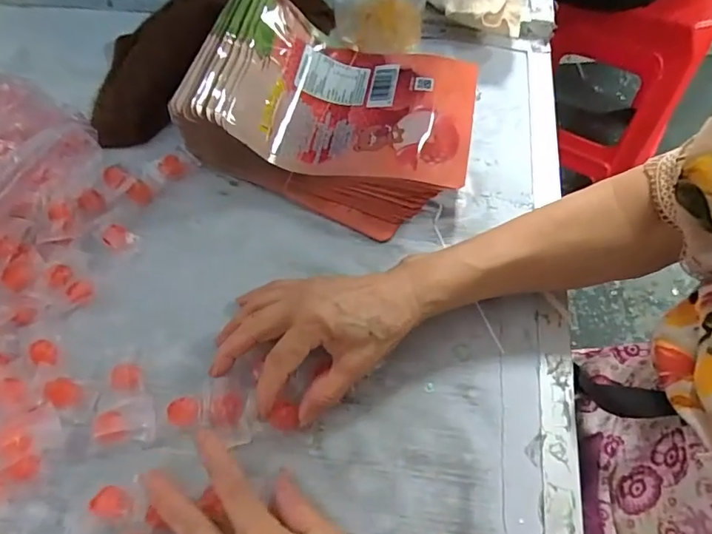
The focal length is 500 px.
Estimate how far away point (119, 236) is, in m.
0.428
